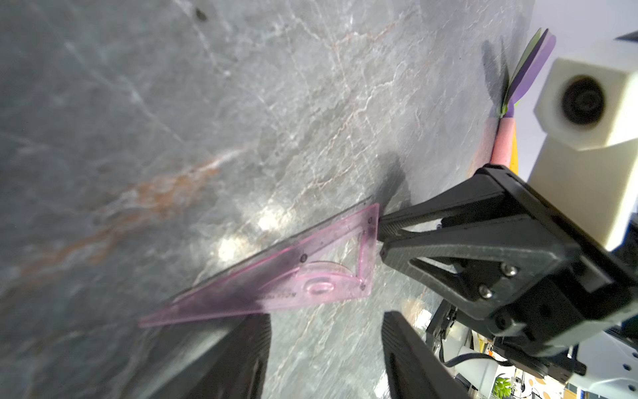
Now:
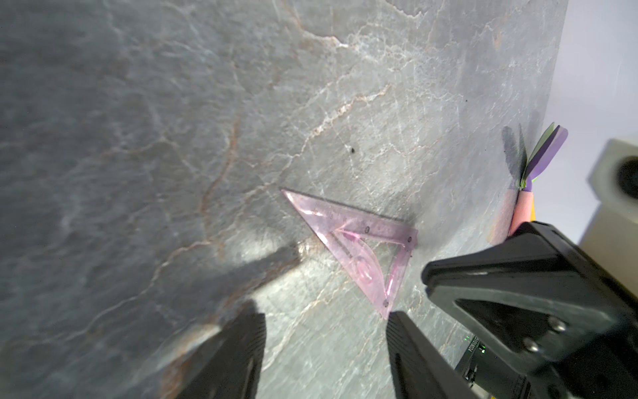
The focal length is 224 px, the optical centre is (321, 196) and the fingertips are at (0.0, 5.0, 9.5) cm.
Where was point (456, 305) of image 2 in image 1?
[411, 265]
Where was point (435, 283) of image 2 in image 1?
[388, 246]
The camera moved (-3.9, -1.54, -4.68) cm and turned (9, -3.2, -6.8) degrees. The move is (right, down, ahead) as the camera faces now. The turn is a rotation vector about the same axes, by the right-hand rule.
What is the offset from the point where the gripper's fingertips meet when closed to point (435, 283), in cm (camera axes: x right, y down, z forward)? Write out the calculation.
Same point in image 1: (388, 246)
Lens distortion: small
Without the rotation = (388, 246) rotated by (-9, 3.2, 6.8) degrees = (397, 295)
Shift in x = 397 − 435 = -38 px
Pixels from centre = 397 − 321 = 76 px
Depth = (focal length × move right − pixels from centre × move ahead) ÷ shift = (224 × (-3.9) − 76 × (-4.68)) ÷ (-38) = (-873.6 − (-355.68)) ÷ (-38) = -517.92 ÷ (-38) = 13.6 cm
Right of the camera ≈ 6.9 cm
Down from the camera ≈ 4.9 cm
From the fingertips = (right, down, depth) − fingertips = (6.9, 4.9, 13.6) − (0.0, 5.0, 9.5) = (6.9, -0.1, 4.1) cm
Would the fingertips close on that exact spot? no
